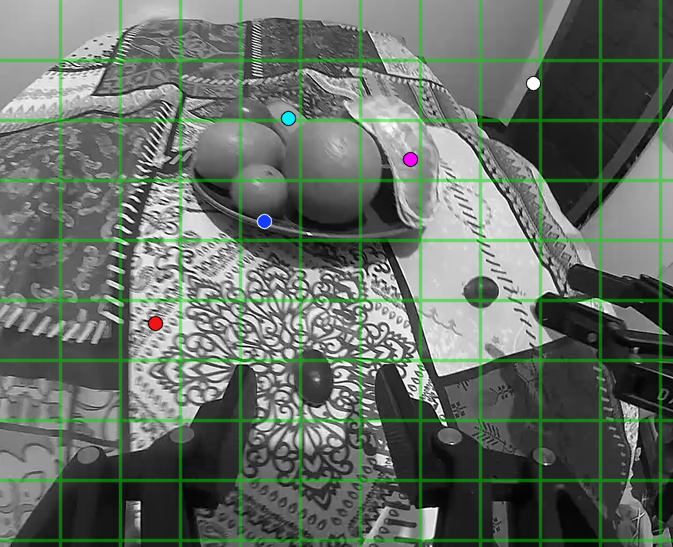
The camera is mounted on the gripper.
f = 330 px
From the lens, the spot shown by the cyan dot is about 10.1 inches away.
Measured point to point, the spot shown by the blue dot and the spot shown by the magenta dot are 4.0 inches apart.
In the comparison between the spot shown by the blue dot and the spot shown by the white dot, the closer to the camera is the spot shown by the blue dot.
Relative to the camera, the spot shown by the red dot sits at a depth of 6.1 inches.
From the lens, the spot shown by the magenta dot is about 7.9 inches away.
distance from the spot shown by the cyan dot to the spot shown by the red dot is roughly 7.8 inches
